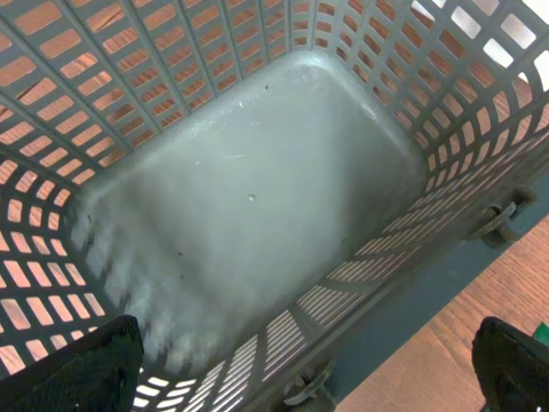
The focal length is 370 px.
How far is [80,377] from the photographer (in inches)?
3.09

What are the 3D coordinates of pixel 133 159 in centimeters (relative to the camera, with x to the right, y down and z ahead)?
(-15.1, -5.0, 41.2)

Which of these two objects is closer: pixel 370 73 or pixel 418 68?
pixel 418 68

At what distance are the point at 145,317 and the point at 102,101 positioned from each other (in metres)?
0.210

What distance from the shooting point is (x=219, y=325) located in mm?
379

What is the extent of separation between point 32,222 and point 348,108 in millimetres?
340

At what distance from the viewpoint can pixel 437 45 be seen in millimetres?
301

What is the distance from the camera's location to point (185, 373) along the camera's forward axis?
0.371 metres

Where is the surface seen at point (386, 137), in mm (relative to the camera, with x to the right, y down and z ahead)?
(127, -77, 413)

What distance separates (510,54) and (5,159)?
1.317ft

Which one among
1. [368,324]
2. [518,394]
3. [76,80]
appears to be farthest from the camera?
[76,80]

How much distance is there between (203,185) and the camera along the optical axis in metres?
0.410

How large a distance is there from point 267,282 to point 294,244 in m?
0.048

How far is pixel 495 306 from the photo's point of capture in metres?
0.384

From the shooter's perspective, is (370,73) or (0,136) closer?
(0,136)

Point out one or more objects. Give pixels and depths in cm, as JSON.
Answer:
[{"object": "basket", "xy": [245, 206], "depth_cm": 40.3}]

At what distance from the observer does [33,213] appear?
366mm

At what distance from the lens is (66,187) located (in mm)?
399
